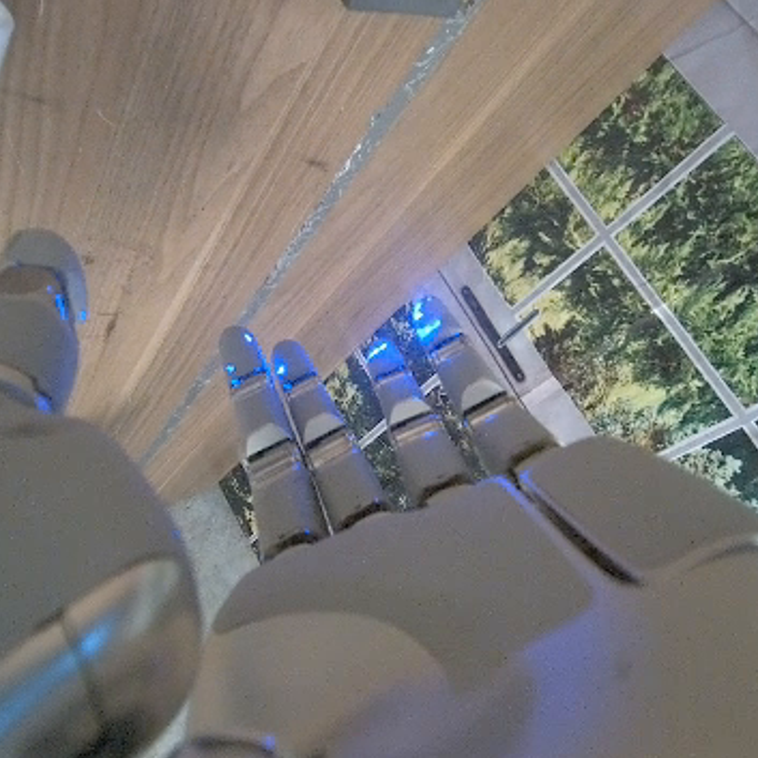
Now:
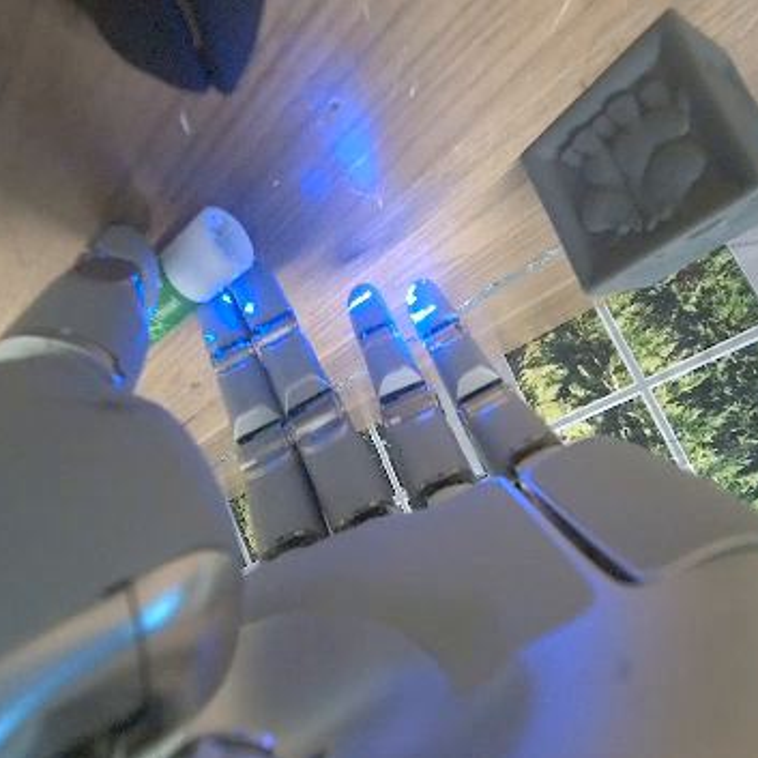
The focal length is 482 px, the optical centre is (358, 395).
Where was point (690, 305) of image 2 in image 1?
[640, 136]
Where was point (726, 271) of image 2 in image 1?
[672, 87]
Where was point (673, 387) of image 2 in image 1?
[635, 228]
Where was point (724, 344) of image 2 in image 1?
[680, 166]
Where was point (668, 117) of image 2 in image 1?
out of view
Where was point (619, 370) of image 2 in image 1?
[579, 226]
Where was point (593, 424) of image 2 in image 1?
[562, 289]
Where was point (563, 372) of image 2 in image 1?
[525, 244]
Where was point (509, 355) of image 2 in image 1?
[472, 243]
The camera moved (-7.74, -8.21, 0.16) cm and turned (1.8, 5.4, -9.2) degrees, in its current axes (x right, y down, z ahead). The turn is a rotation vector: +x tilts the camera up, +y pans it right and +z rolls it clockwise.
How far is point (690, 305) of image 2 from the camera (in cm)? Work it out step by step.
Same point in image 1: (640, 136)
Lens distortion: small, but non-square pixels can throw off triangulation
Estimated depth ≈ 46.4 cm
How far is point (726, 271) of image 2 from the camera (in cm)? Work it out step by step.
Same point in image 1: (672, 87)
Lens distortion: small, but non-square pixels can throw off triangulation
Estimated depth ≈ 44.6 cm
